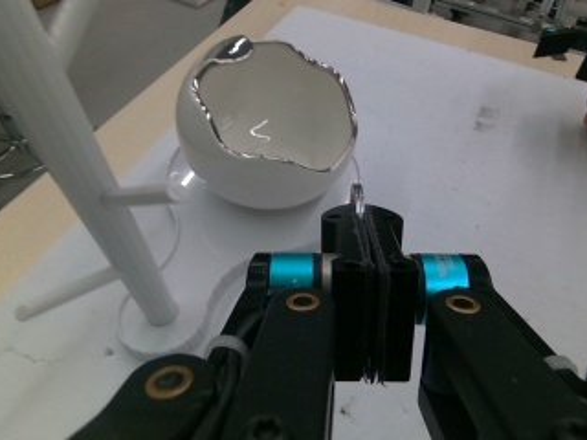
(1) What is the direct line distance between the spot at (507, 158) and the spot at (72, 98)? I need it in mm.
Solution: ~390 millimetres
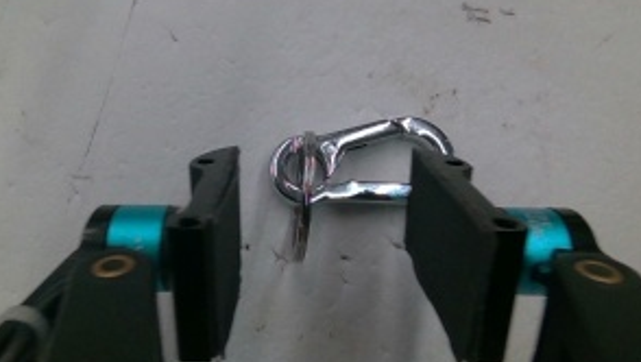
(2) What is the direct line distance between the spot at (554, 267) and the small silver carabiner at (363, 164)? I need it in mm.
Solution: ~64 millimetres
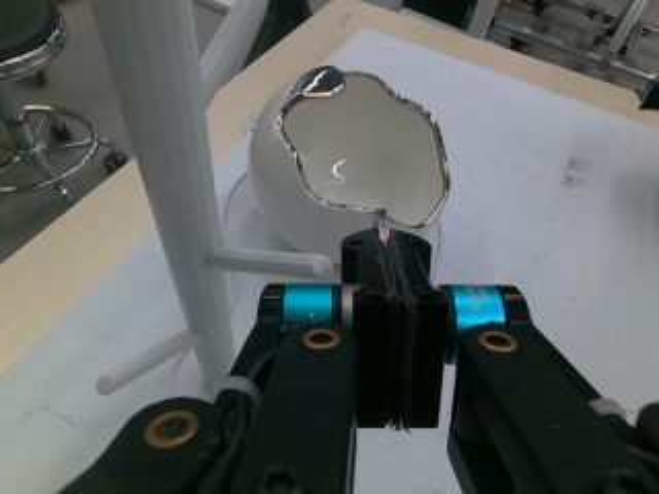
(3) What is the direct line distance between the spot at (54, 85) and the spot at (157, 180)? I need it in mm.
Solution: ~1662 millimetres
